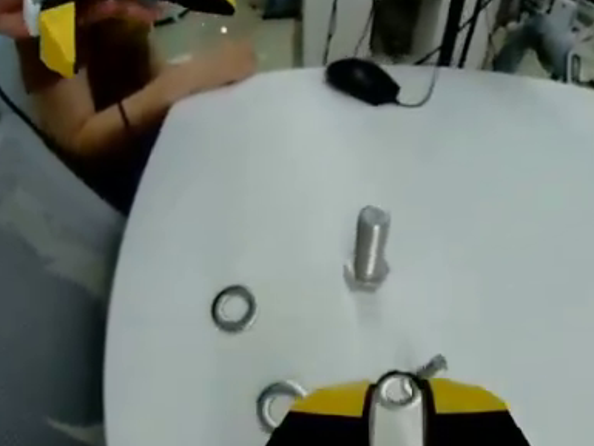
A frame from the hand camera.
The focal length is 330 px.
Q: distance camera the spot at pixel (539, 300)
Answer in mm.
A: 199mm.
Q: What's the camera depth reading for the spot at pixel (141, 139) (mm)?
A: 443mm.
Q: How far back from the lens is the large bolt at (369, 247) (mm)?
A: 196mm.
